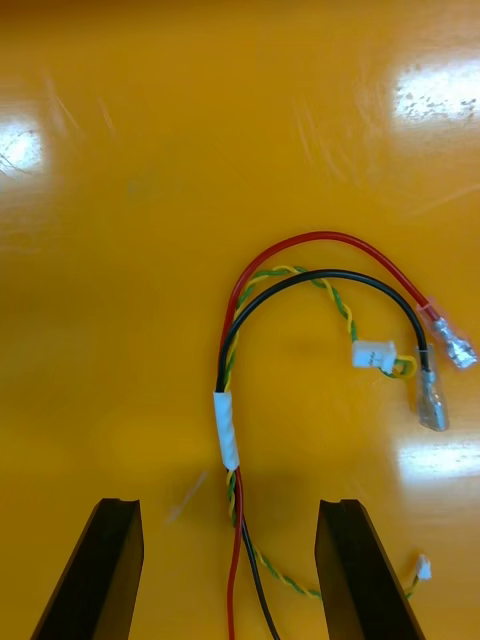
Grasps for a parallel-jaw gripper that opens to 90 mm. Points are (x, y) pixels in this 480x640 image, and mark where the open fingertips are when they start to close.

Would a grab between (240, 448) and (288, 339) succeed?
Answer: No

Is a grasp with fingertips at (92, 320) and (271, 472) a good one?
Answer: No

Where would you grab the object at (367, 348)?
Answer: [[341, 389], [407, 286]]

